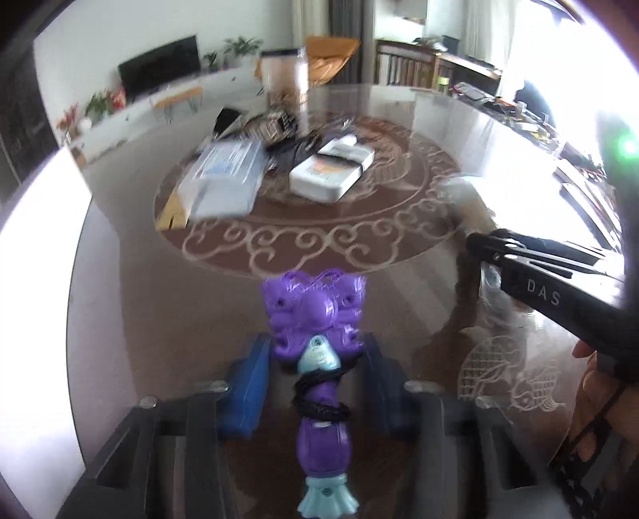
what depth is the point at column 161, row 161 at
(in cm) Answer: 27.2
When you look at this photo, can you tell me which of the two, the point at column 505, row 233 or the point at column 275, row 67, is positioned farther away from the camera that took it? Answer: point at column 275, row 67
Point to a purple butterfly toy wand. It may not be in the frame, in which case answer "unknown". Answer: column 320, row 359
